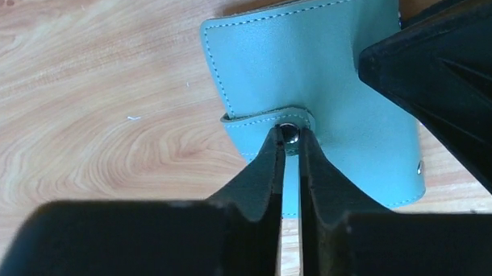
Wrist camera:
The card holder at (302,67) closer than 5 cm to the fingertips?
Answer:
Yes.
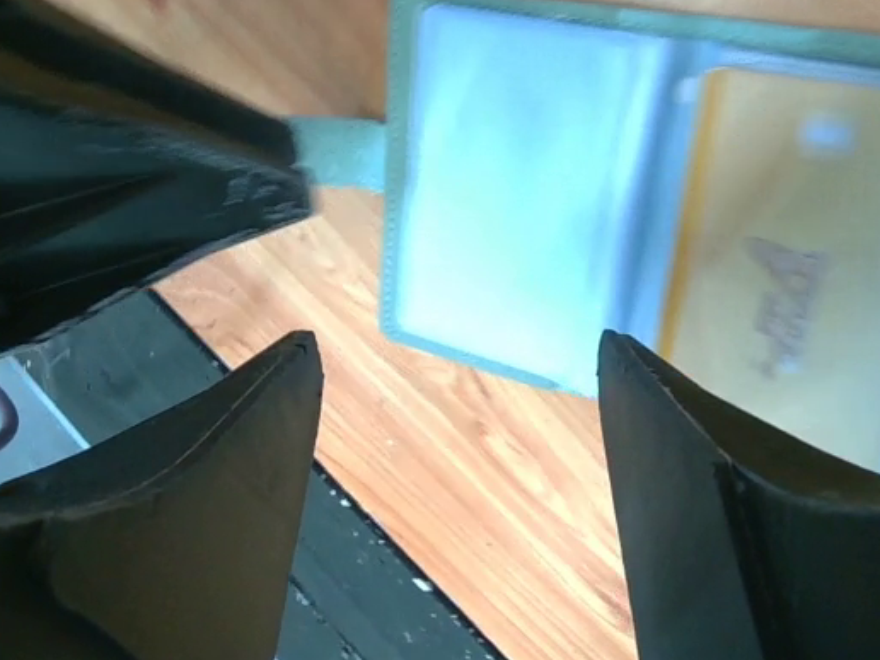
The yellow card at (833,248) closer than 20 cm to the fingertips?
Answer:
Yes.
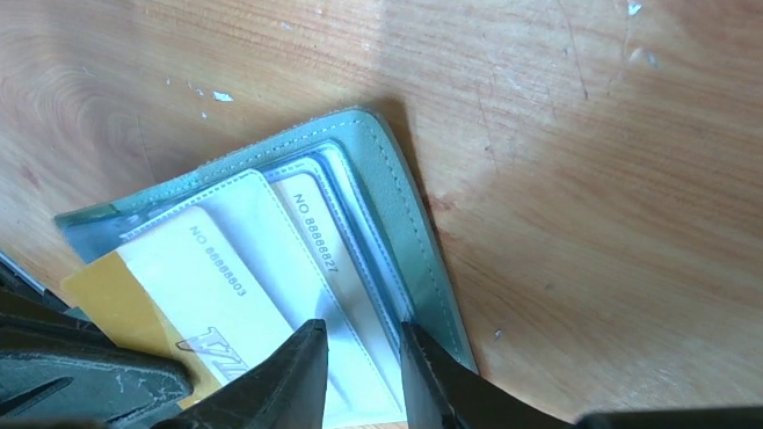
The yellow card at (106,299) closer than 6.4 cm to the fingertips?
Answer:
No.
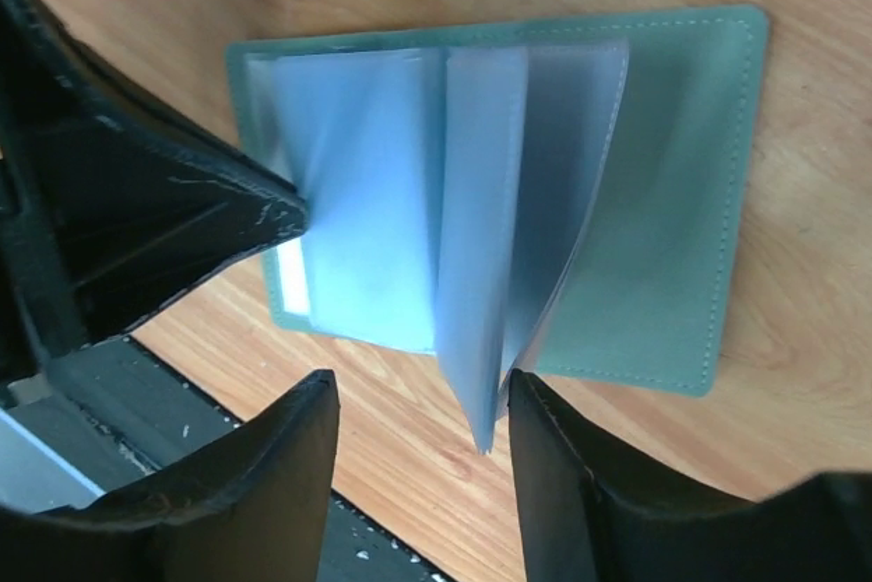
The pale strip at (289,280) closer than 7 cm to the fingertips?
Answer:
No.
